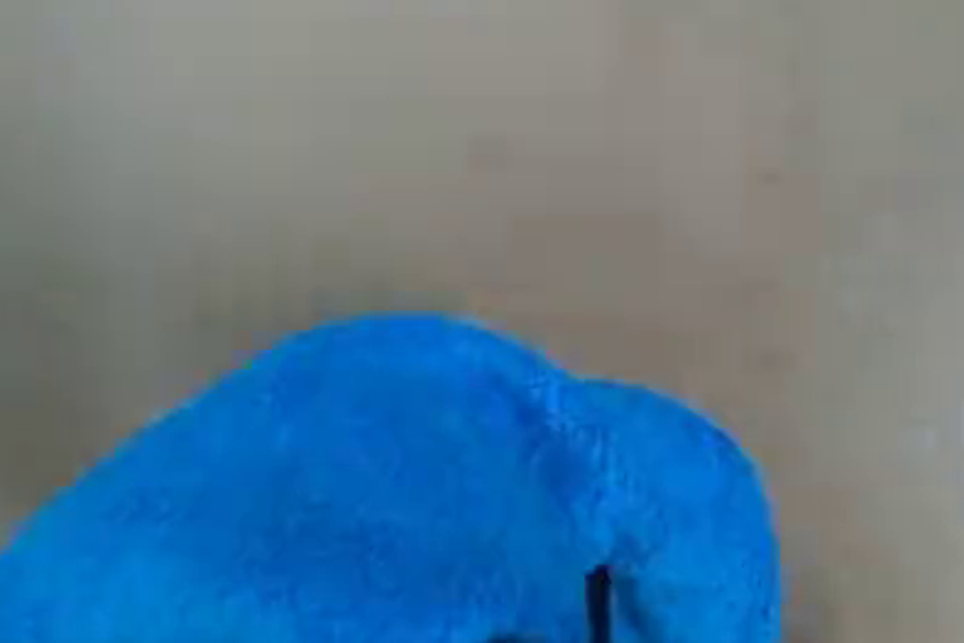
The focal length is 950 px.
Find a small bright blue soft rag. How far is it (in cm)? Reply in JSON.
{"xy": [385, 499], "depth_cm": 11.5}
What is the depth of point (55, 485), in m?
0.211
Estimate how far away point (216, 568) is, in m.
0.105
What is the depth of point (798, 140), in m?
0.222
